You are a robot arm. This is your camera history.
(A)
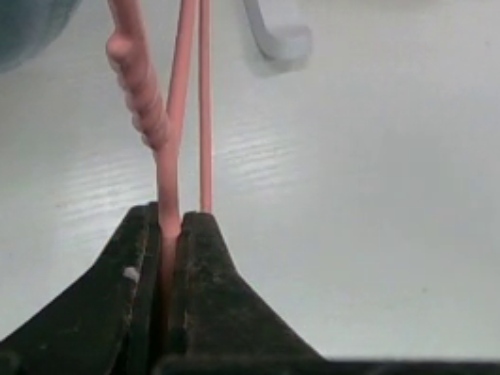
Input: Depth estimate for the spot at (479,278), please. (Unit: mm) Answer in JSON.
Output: {"value_mm": 526}
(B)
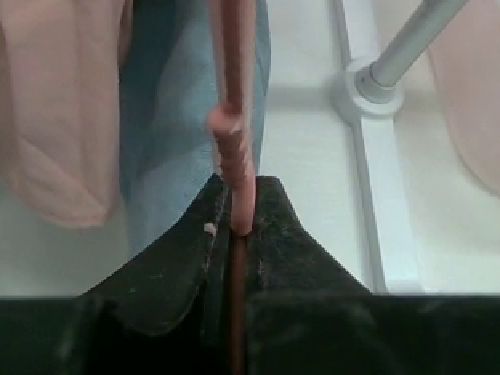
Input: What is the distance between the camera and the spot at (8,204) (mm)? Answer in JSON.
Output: {"value_mm": 437}
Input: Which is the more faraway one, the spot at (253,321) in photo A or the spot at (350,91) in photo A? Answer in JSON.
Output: {"value": "spot at (350,91) in photo A"}
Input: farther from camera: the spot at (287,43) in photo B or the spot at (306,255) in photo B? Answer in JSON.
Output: {"value": "spot at (287,43) in photo B"}
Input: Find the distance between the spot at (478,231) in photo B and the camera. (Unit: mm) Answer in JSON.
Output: {"value_mm": 521}
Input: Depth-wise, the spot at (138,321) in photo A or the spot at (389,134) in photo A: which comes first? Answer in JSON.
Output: {"value": "spot at (138,321) in photo A"}
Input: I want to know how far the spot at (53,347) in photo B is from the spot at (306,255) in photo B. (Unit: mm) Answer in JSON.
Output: {"value_mm": 61}
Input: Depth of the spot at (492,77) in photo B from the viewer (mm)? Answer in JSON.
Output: {"value_mm": 458}
